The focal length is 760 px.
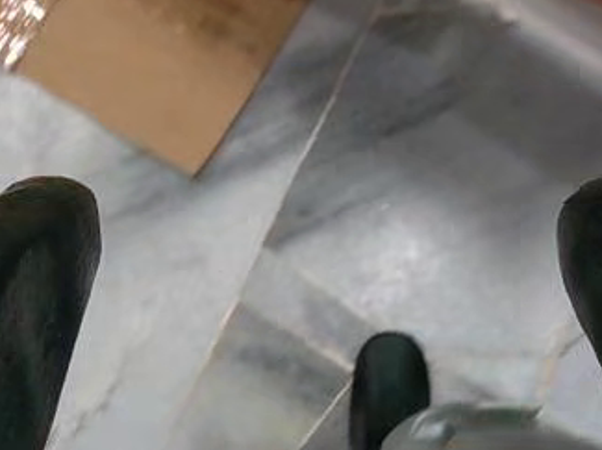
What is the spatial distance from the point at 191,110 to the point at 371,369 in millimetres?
298

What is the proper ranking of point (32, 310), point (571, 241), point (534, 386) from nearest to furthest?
point (32, 310), point (571, 241), point (534, 386)

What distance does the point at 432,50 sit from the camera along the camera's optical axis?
711mm

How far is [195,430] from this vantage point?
685 mm

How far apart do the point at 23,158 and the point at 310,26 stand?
1.021ft

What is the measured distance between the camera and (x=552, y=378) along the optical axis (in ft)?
2.182

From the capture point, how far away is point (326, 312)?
0.689 meters

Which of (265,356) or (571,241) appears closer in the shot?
(571,241)

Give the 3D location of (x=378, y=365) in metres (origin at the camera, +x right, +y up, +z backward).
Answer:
(0.063, -0.114, -0.628)

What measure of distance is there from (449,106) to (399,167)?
75 millimetres

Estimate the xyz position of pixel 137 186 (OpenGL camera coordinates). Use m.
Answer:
(-0.156, 0.038, -0.723)

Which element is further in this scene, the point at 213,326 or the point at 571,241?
the point at 213,326

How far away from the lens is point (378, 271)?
2.262 ft

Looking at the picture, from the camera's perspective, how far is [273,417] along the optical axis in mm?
680

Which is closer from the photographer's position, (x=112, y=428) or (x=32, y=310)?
(x=32, y=310)

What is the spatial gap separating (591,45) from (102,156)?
475mm

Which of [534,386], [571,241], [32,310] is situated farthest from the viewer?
[534,386]

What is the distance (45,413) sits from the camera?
0.274 feet

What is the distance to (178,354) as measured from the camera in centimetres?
69.6

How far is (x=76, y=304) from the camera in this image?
9.5cm

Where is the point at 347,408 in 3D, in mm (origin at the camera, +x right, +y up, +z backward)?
(40, -159, -673)

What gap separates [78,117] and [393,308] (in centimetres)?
35.6

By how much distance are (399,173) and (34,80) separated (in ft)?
1.236
